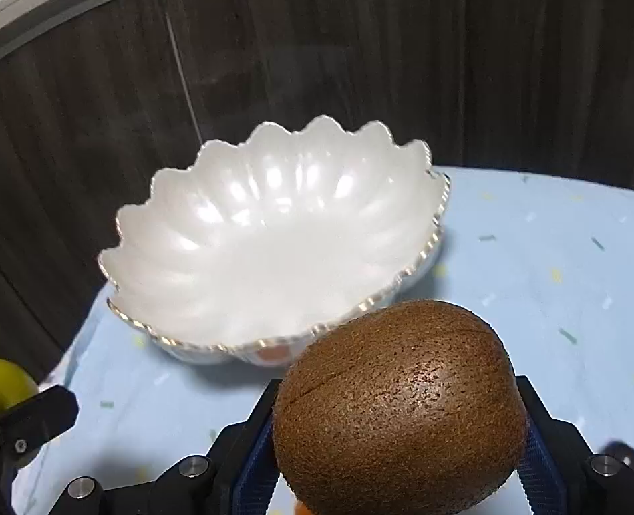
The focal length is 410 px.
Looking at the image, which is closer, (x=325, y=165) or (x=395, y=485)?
(x=395, y=485)

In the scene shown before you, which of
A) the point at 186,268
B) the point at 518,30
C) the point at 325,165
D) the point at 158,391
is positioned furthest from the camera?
the point at 518,30

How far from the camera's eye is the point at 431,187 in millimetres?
307

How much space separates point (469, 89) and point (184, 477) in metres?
0.708

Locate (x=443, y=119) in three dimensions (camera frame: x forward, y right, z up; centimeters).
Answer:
(67.4, 21.6, 24.6)

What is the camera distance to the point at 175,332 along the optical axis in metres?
0.293

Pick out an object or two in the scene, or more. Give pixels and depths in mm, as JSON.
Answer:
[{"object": "bowl", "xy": [272, 237], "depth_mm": 387}, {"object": "brown kiwi", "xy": [399, 417], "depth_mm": 71}]

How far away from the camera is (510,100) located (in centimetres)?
54.3

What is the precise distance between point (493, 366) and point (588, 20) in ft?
1.601

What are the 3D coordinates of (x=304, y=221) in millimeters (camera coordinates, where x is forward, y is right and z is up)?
(398, -12, 35)

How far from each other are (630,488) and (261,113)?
589 millimetres

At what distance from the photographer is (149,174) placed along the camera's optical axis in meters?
0.554

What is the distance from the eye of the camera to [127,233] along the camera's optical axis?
0.343 m

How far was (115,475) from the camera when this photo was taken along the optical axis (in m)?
0.234

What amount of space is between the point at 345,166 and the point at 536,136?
12.63 inches

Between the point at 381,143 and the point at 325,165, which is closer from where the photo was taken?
the point at 381,143

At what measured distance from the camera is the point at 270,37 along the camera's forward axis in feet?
1.645

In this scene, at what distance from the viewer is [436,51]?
0.589 metres
